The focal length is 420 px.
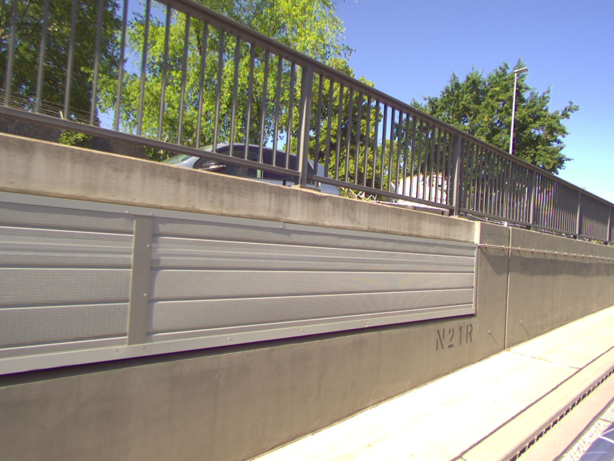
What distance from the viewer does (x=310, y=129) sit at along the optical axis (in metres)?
3.29

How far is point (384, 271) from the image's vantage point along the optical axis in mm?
3615

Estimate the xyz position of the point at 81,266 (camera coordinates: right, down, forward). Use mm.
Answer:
(-1085, 169, 1930)

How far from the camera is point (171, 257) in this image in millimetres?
2247

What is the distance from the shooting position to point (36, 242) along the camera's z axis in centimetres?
178

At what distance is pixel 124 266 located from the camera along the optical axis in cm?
206

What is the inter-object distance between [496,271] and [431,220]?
1500 millimetres

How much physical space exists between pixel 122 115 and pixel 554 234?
6.47 metres

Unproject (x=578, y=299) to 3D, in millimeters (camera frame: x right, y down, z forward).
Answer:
(4801, 1181, 7724)

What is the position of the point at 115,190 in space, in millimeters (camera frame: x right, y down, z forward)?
(-993, -200, 2086)

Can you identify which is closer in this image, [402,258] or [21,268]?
[21,268]

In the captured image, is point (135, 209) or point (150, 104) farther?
point (150, 104)

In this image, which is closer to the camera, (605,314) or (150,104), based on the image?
(150,104)

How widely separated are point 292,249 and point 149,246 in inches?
41.5

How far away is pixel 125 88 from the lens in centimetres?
221

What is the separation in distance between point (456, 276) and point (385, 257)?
1316mm

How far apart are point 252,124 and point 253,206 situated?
0.57 metres

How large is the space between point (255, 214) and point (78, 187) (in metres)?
1.10

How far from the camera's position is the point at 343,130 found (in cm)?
350

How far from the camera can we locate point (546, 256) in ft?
21.0

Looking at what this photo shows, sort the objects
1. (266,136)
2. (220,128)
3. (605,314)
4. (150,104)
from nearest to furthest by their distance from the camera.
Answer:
(150,104) → (220,128) → (266,136) → (605,314)

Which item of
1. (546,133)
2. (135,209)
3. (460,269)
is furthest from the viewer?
(546,133)

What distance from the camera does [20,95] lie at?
189 cm
